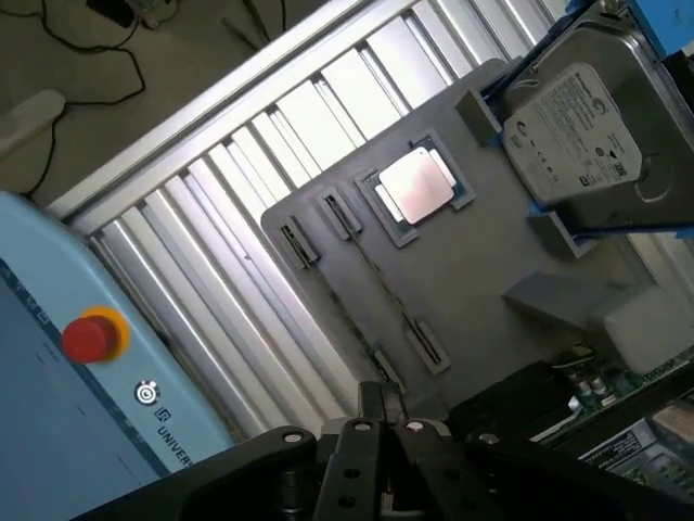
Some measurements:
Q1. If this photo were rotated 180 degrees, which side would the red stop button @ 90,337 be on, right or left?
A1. right

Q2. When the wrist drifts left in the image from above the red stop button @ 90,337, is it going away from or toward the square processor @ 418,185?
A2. away from

